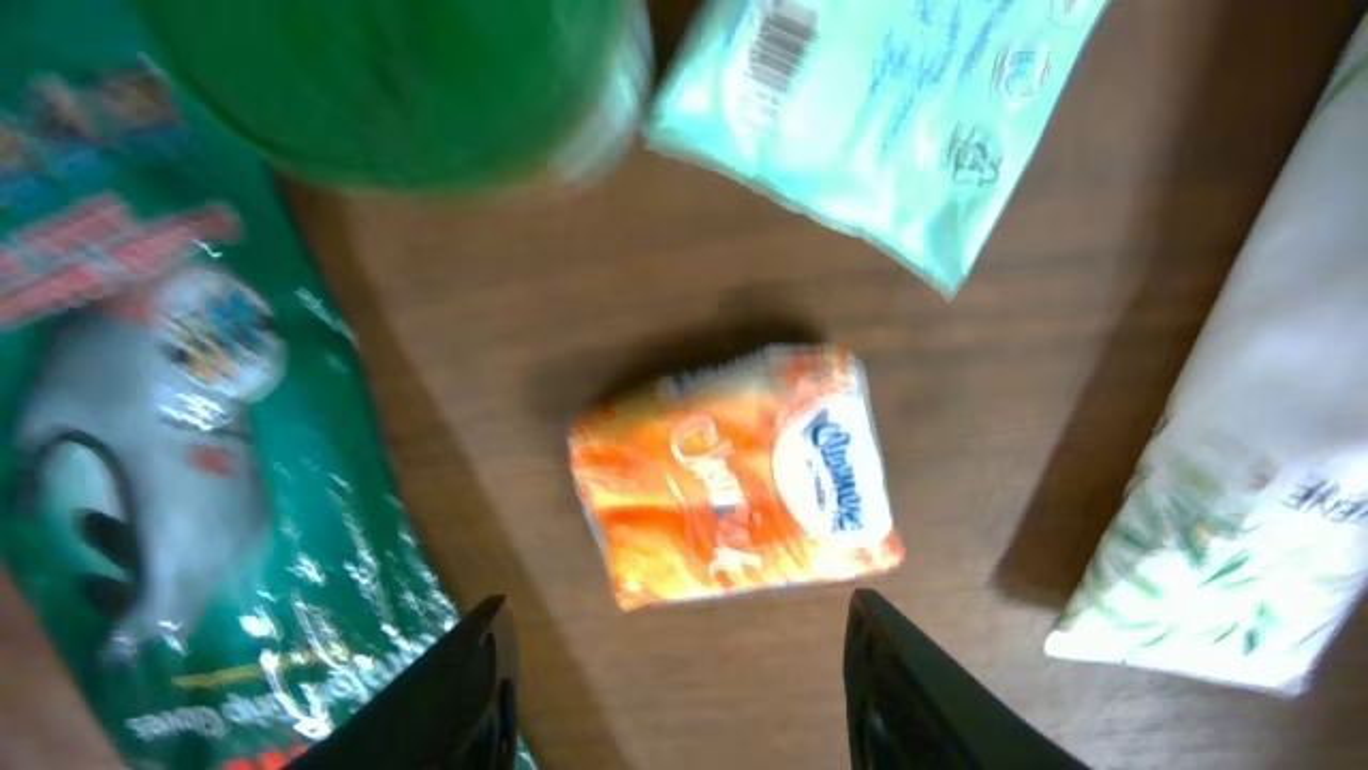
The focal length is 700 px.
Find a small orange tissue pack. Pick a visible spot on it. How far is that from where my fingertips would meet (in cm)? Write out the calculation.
Where the fingertips would meet: at (679, 632), depth ≈ 9.5 cm
Small orange tissue pack: at (729, 463), depth ≈ 16.7 cm
Forward = object depth - fingertip depth = 16.7 - 9.5 = 7.2 cm
Right of the fingertips ≈ 1.1 cm
Down from the fingertips ≈ -1.5 cm
Total distance = √(forward² + right² + down²) = √(7.2² + 1.1² + (-1.5)²) = 7.4 cm
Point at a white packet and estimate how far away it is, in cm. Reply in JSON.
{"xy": [1227, 570], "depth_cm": 16.3}
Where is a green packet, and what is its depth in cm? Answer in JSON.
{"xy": [866, 105], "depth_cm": 14.4}
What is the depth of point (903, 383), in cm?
18.7
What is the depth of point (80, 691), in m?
0.218
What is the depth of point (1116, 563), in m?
0.175
